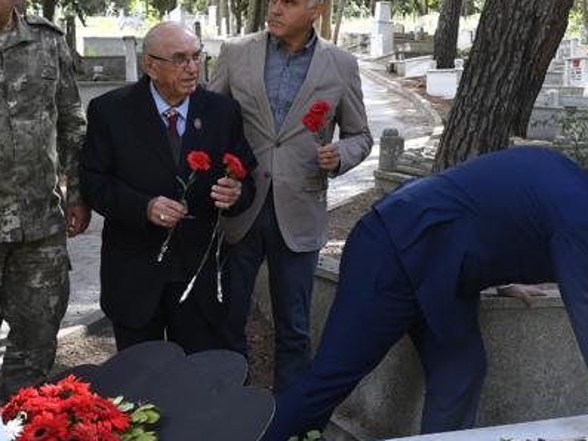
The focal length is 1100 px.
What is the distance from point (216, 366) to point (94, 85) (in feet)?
53.9

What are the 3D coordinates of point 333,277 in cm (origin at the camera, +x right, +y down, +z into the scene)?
(20, 28, 542)

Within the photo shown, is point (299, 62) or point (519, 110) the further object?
point (519, 110)

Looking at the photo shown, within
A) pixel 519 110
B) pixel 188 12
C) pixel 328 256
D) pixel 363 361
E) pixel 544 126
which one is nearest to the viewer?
pixel 363 361

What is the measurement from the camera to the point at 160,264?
430 cm

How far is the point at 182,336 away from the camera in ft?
14.5

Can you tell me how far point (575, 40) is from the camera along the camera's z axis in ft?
97.9

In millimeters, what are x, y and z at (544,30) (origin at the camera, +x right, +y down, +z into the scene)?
(1501, -1140, 6545)

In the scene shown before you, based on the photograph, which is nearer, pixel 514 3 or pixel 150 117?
pixel 150 117

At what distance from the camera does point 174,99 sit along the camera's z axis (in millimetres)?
4306

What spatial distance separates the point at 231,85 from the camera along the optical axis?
4754 millimetres

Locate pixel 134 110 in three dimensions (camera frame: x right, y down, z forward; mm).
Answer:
(-607, -420, 4260)

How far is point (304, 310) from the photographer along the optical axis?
15.8 ft

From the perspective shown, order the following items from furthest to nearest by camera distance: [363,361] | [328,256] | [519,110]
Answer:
[519,110] → [328,256] → [363,361]

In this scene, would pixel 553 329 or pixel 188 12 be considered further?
pixel 188 12

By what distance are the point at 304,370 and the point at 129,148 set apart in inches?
50.8

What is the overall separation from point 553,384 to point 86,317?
2866 millimetres

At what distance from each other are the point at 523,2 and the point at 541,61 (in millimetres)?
589

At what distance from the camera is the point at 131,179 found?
4.24 meters

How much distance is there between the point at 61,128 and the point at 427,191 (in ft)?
4.59

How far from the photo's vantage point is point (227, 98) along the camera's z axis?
4.40 metres

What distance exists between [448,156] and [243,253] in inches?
101

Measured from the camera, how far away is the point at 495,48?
6534mm
